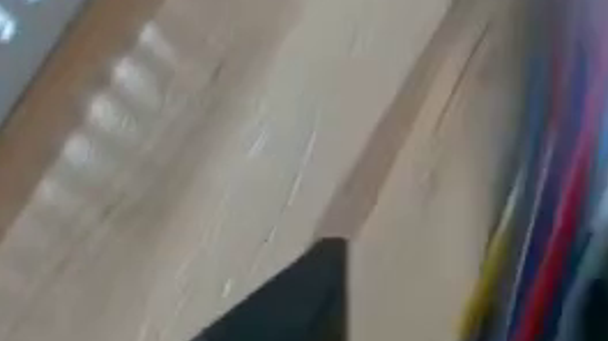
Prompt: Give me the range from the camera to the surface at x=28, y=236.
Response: It's about 190 mm away.

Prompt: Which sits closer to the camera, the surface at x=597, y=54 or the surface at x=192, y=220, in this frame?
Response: The surface at x=597, y=54, I think.

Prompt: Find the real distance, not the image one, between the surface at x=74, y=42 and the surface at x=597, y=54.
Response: approx 147 mm

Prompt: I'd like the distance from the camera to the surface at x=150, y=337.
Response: It's roughly 161 mm from the lens.

